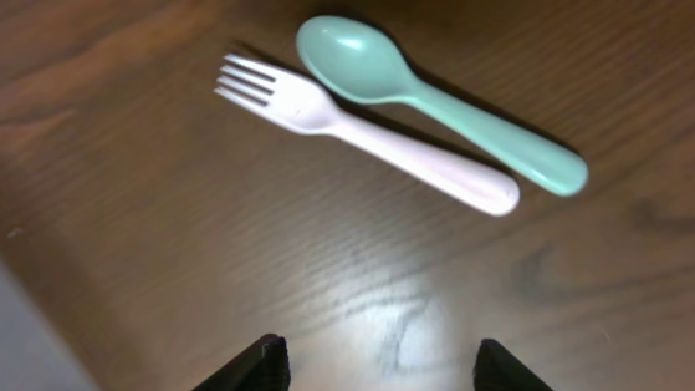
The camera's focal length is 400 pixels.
Query: Straight-line distance, gripper fingertips to the white fork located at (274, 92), in m? Digits only.
Result: 0.153
Query: Straight-line distance, gripper fingertips to the spoon located at (351, 55), in m? Digits only.
Result: 0.150
